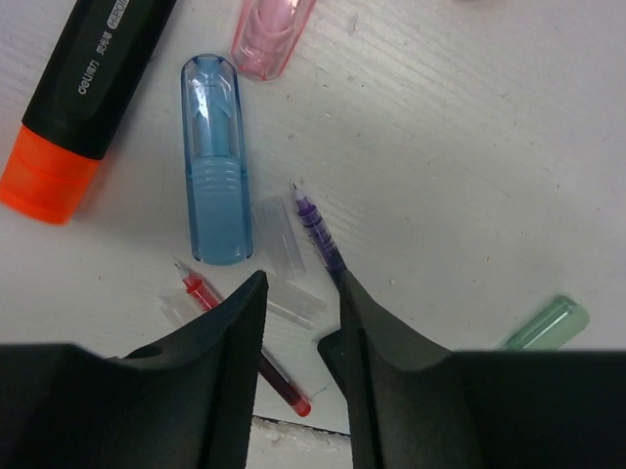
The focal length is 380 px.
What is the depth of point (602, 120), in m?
0.19
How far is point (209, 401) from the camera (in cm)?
7.6
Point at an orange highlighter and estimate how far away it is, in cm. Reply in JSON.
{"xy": [110, 36], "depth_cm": 12.5}
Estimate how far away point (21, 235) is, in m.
0.16
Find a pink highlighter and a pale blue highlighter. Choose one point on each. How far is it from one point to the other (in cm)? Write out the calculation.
Pink highlighter: at (270, 26), depth ≈ 13.4 cm
Pale blue highlighter: at (216, 171), depth ≈ 15.1 cm
Gap across the image ≈ 5.4 cm
Depth gap = 15.1 - 13.4 = 1.7 cm
Straight-line distance = sqrt(gap across the image^2 + depth gap^2) = sqrt(5.4^2 + 1.7^2) = 5.7 cm
